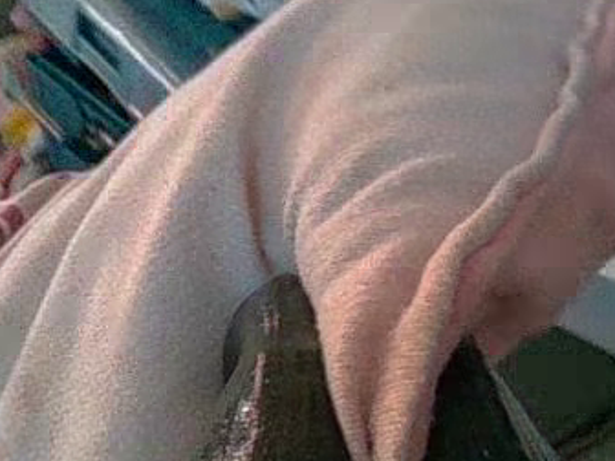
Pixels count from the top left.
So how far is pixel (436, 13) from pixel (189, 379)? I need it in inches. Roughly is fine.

My estimate is 3 in.

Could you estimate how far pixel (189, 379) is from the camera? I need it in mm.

I'd estimate 94 mm.

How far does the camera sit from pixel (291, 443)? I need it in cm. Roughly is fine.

That's 6 cm.

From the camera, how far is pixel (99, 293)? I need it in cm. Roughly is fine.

About 11 cm.

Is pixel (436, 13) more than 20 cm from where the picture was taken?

no

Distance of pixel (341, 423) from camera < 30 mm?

no

